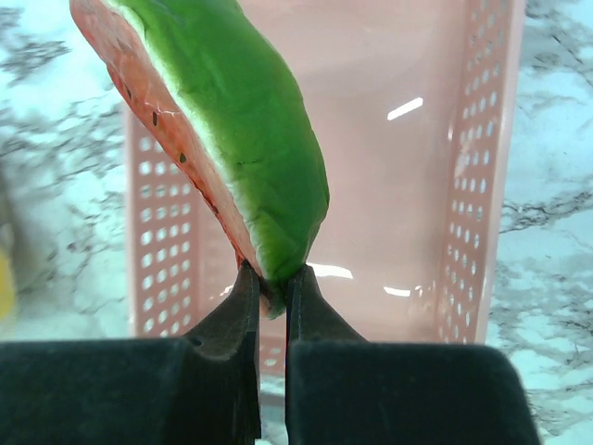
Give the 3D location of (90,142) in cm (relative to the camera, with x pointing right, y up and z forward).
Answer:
(-18.0, 7.1, 31.0)

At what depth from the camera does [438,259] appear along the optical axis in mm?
268

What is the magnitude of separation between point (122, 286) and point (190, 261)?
86 millimetres

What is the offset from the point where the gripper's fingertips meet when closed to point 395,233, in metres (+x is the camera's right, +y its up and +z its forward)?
(0.077, 0.013, 0.123)

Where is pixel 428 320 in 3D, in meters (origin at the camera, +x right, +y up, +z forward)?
(0.098, -0.072, 0.274)

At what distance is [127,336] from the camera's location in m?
0.33

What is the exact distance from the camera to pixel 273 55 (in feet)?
0.37

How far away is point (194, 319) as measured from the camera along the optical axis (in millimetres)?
301

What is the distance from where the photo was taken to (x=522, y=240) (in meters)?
0.26

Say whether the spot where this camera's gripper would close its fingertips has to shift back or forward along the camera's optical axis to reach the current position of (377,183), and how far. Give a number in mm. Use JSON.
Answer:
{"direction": "forward", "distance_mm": 120}

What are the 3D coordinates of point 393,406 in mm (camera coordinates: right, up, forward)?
(8, -15, 29)

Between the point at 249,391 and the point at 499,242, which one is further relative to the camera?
the point at 499,242

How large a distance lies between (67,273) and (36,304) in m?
0.05

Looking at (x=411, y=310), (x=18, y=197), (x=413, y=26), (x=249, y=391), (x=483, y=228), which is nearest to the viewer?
(x=249, y=391)

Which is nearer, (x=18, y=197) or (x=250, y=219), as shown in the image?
(x=250, y=219)

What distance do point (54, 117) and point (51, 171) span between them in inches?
1.85

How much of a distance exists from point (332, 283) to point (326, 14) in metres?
0.20

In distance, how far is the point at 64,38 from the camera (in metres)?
0.30

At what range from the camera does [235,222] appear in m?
0.12

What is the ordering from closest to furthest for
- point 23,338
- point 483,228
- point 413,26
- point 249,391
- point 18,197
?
1. point 249,391
2. point 483,228
3. point 413,26
4. point 18,197
5. point 23,338

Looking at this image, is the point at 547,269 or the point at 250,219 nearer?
the point at 250,219

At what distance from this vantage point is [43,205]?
32.8 centimetres

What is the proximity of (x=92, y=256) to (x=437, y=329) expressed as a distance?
0.983 feet

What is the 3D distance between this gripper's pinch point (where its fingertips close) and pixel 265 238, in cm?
4.2

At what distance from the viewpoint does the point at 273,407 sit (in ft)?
1.02

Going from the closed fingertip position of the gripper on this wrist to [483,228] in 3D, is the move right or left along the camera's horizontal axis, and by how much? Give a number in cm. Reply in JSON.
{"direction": "right", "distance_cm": 10.2}

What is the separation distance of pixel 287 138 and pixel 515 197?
0.694 feet
